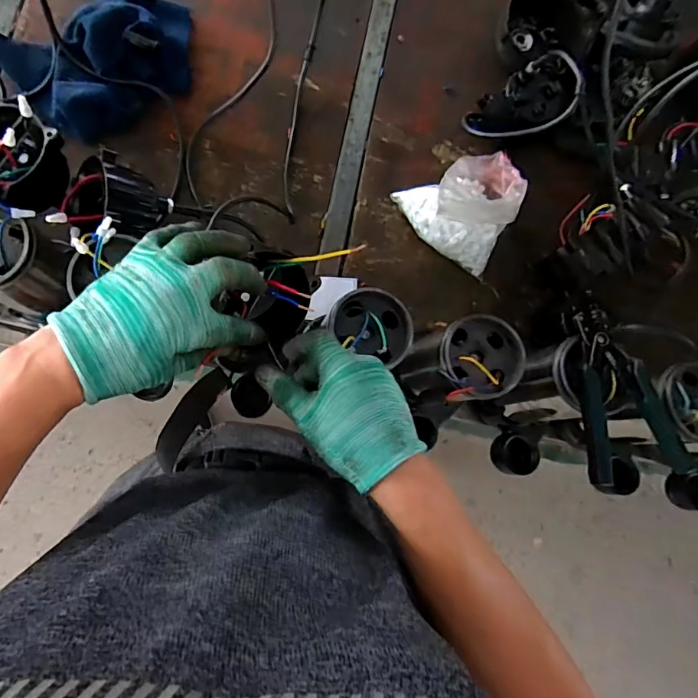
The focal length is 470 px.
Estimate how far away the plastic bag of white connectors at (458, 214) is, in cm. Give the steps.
Endpoints: (410, 188), (480, 277)
Physical size ≈ 15.8 cm
Size in pixels = sqrt((480 - 410)^2 + (277 - 188)^2) = 113 px
Depth = focal length * physical size / size in pixels = 470 * 15.8 / 113 = 65.7 cm
